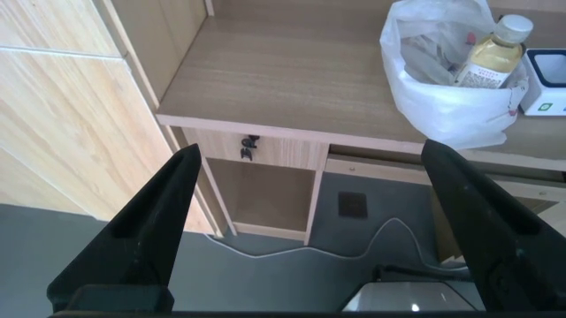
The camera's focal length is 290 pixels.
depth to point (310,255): 1077 millimeters.
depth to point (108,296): 66 millimeters.
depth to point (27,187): 934 millimeters.
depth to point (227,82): 560 millimeters.
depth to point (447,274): 1039 millimeters.
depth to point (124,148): 639 millimeters.
